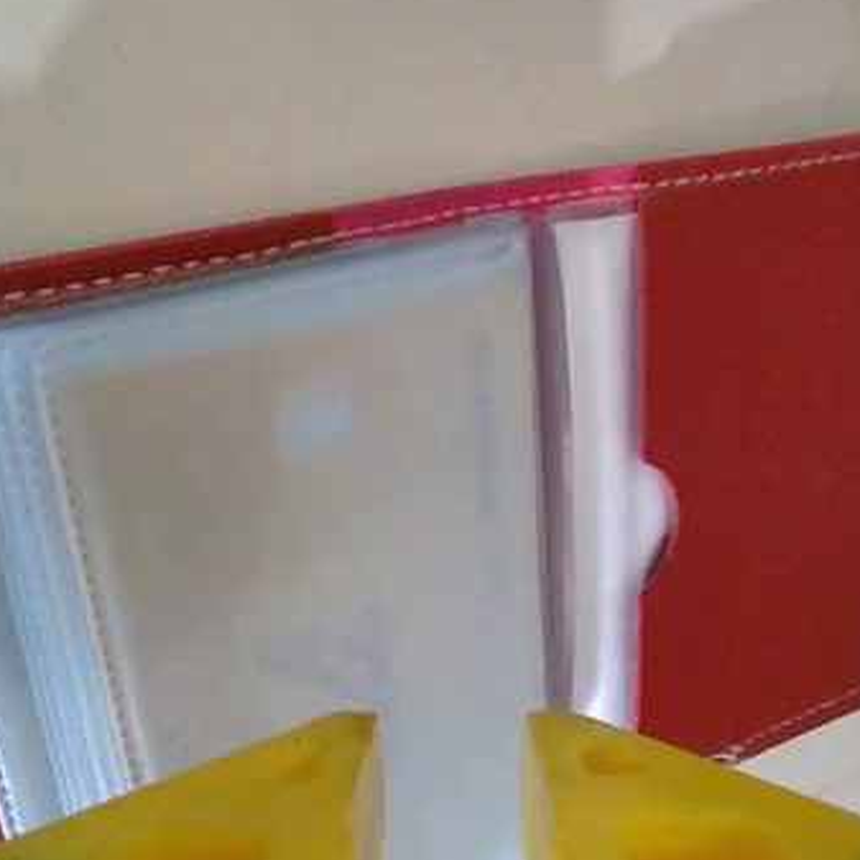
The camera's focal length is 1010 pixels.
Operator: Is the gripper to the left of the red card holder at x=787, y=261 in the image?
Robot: yes
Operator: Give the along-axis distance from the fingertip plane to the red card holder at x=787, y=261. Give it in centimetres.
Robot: Ignoring sideways offset, the red card holder at x=787, y=261 is ahead of the fingertips along the approach axis by 6.9 cm.
